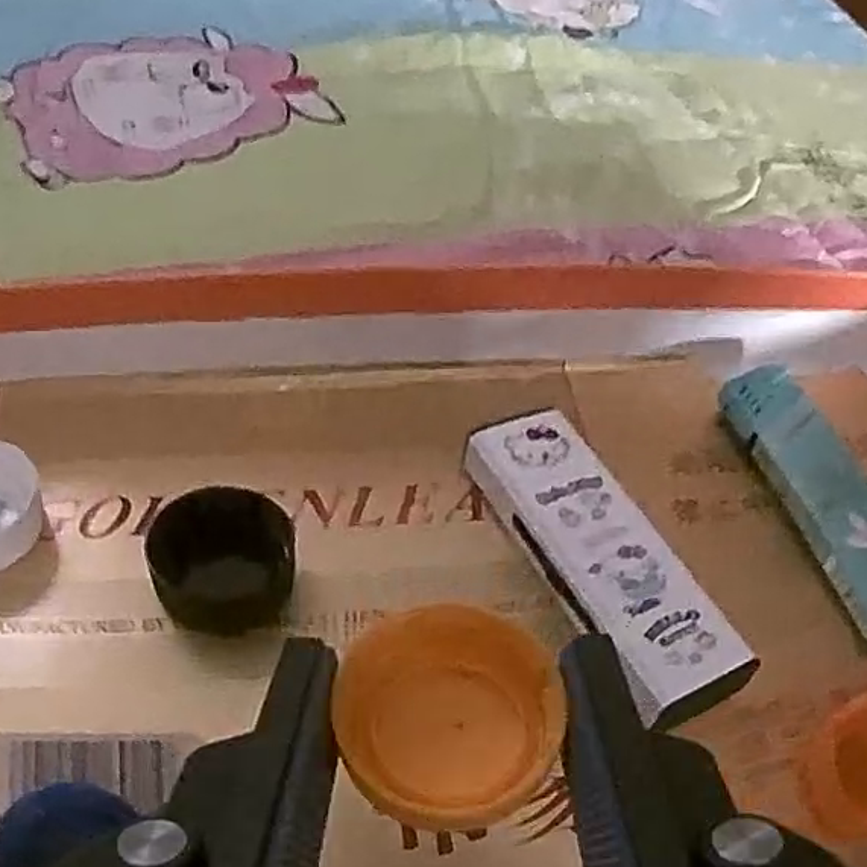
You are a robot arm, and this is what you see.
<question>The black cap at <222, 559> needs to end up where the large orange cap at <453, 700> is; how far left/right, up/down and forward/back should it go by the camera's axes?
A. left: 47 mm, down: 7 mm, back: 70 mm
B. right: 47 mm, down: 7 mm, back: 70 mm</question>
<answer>B.</answer>
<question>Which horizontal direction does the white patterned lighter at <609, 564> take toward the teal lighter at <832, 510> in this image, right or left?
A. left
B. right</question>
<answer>B.</answer>
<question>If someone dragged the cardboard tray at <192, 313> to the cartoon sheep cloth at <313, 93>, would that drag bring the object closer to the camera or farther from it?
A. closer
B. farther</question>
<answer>B.</answer>
